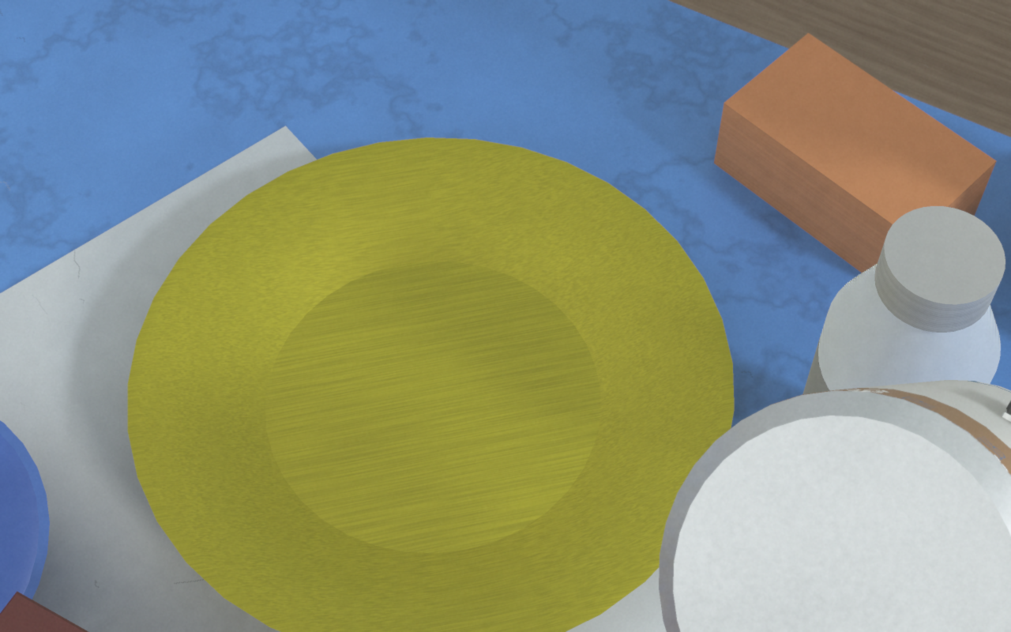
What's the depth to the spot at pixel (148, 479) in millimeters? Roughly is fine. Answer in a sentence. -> The camera is 495 mm from the spot at pixel (148, 479).
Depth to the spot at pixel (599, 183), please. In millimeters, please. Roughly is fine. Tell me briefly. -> Estimated at 555 mm.
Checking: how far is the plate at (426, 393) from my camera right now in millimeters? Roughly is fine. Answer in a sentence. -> It's 529 mm away.
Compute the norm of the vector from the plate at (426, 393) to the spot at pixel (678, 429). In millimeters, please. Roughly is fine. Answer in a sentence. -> My estimate is 82 mm.
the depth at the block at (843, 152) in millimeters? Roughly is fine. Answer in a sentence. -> I'd estimate 545 mm.
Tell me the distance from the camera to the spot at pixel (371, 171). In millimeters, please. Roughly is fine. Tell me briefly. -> Roughly 561 mm.
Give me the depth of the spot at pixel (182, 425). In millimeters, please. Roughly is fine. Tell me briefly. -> Looks like 511 mm.
